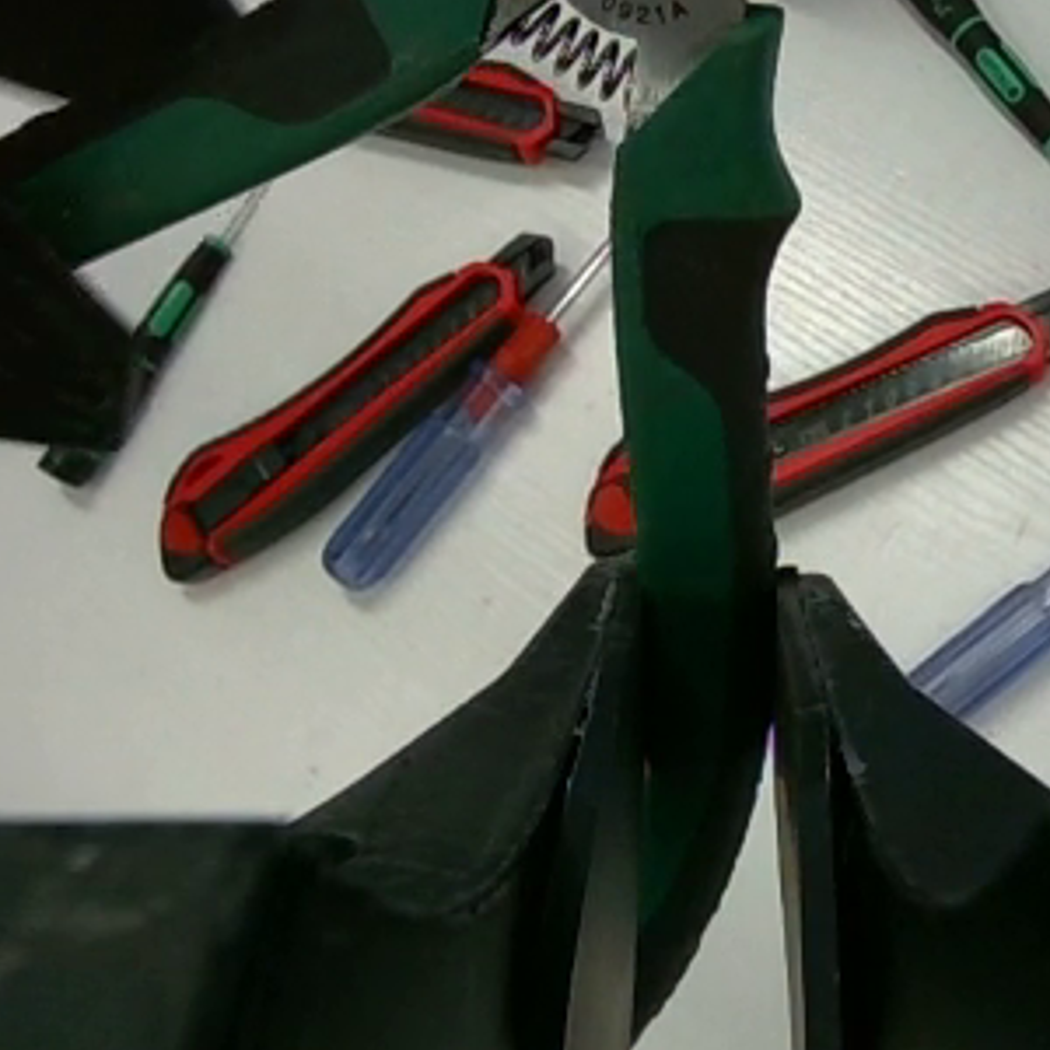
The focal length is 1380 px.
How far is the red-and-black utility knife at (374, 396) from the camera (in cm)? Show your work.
Physical size ≈ 15.3 cm
Endpoints: (163, 549), (555, 267)
Apparent size = sqrt((555 - 163)^2 + (549 - 267)^2) = 483 px
Distance = focal length * physical size / apparent size = 1380 * 15.3 / 483 = 43.7 cm
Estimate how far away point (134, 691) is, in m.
0.44
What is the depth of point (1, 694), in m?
0.45
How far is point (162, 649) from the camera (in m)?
0.44
